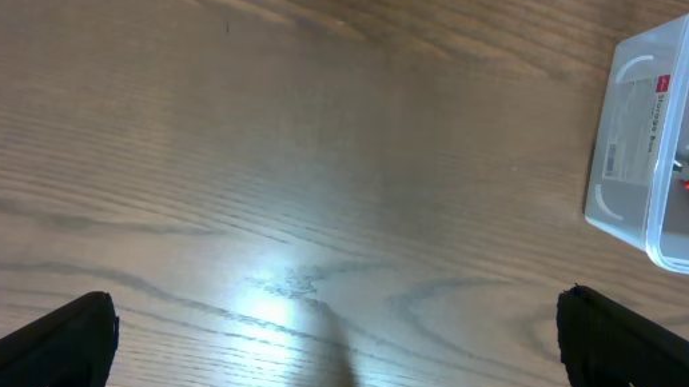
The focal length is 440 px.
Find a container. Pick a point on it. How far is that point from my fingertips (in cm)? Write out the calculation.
Where the fingertips would meet: pixel (347, 313), depth ≈ 9.5 cm
Container: pixel (685, 66), depth ≈ 28.6 cm
Ahead = object depth - fingertip depth = 28.6 - 9.5 = 19.1 cm
Right of the fingertips ≈ 22.3 cm
Down from the fingertips ≈ -9.7 cm
Distance = √(ahead² + right² + down²) = √(19.1² + 22.3² + (-9.7)²) = 30.9 cm
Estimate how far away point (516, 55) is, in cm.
37.6
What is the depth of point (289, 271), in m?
0.375
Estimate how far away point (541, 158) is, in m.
0.383
